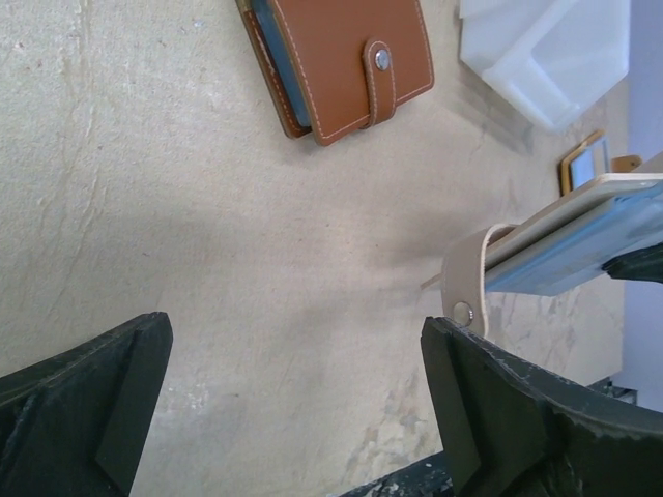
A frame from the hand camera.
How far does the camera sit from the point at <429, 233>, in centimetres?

That's 29.1 cm.

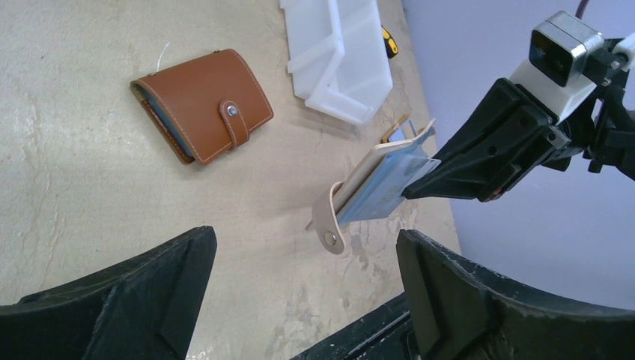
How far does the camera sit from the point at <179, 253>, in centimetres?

That's 11.1 cm.

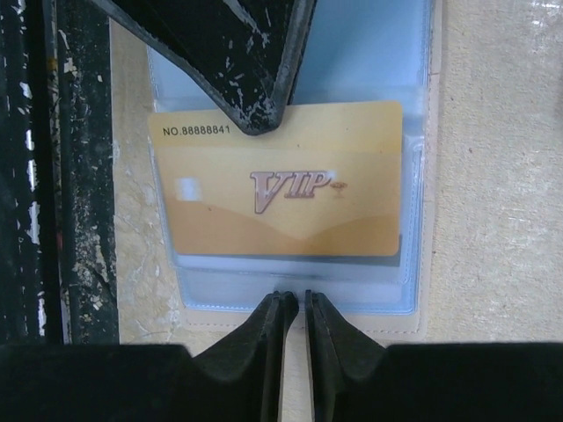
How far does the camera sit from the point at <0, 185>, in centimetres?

That's 17.3 cm.

